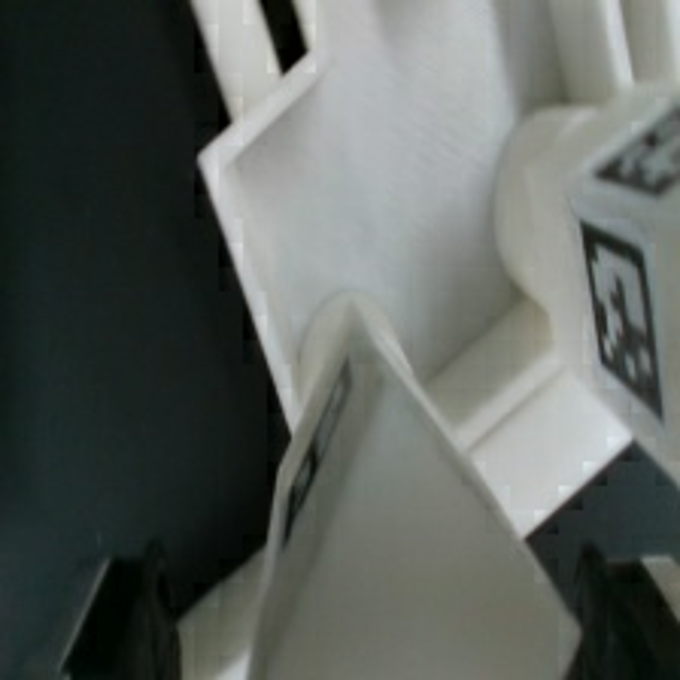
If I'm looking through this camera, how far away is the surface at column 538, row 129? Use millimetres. 141 mm
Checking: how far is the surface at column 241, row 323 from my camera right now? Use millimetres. 151 mm
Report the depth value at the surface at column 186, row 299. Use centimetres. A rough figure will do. 15 cm
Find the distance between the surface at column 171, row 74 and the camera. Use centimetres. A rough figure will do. 14 cm
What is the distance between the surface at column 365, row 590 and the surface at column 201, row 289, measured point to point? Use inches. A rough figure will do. 4 in
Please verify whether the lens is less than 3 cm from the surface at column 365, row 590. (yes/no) no
